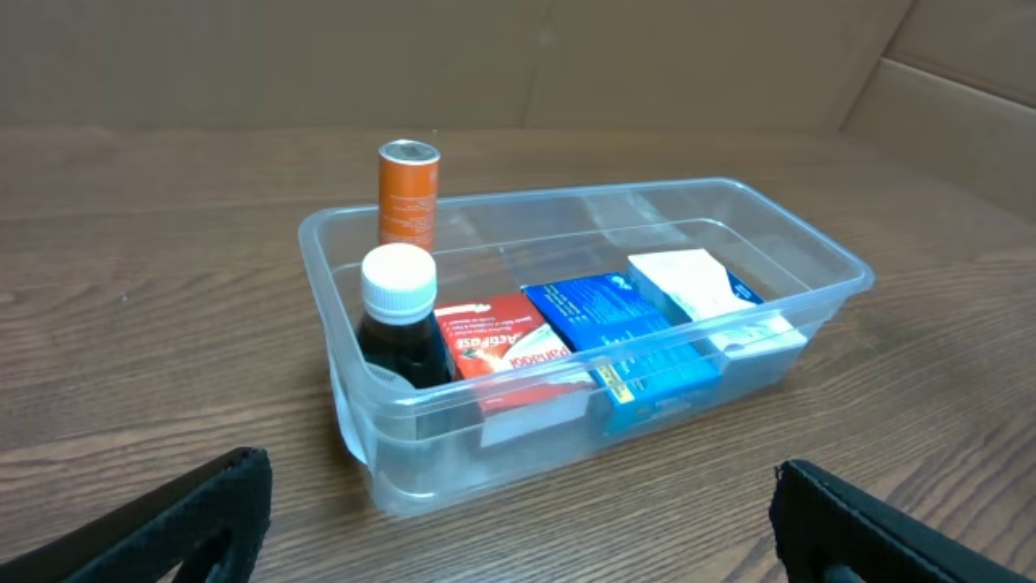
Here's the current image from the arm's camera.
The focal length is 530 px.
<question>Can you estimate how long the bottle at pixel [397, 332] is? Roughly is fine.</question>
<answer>around 6 centimetres</answer>
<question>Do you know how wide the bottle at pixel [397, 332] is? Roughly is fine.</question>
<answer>around 3 centimetres</answer>
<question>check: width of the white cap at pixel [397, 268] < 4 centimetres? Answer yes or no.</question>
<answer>yes</answer>
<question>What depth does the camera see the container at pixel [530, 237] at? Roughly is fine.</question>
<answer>around 33 centimetres</answer>
